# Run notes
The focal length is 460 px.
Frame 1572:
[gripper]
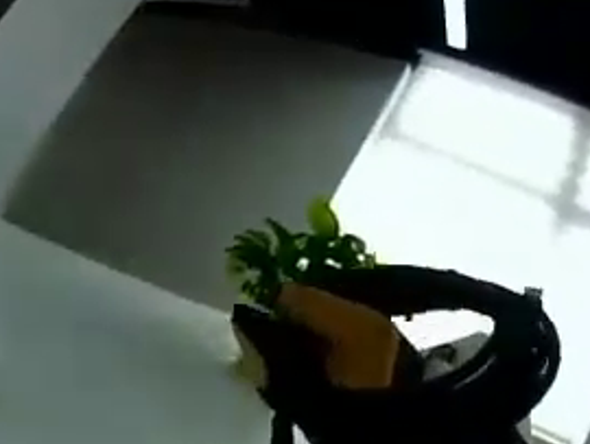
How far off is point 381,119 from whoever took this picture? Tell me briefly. I'd say 2.50 m.
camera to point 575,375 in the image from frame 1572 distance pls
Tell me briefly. It's 1.80 m away.
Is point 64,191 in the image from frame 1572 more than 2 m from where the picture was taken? yes
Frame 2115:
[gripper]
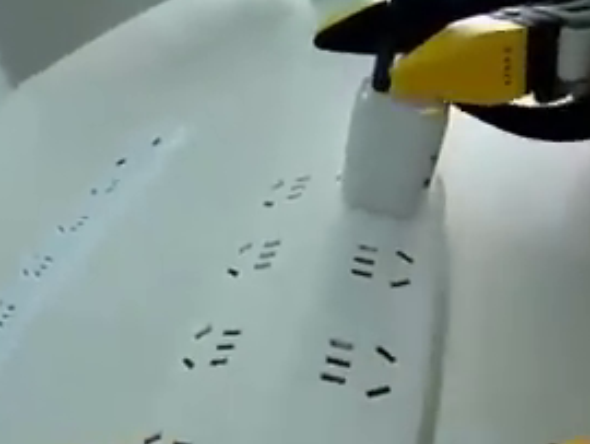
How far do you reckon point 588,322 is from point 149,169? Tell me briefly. Around 0.30 m, point to point.
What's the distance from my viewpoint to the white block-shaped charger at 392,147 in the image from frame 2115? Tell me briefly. Its depth is about 0.17 m.
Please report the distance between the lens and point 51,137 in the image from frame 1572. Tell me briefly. Approximately 3.31 m.
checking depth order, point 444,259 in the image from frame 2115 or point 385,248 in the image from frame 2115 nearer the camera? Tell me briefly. The closer one is point 385,248 in the image from frame 2115.
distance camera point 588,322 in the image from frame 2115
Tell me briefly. Its depth is about 0.16 m.
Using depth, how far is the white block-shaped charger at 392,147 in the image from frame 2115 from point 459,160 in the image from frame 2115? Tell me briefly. About 0.11 m, straight-line.
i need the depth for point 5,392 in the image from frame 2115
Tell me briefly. It's about 0.19 m away.
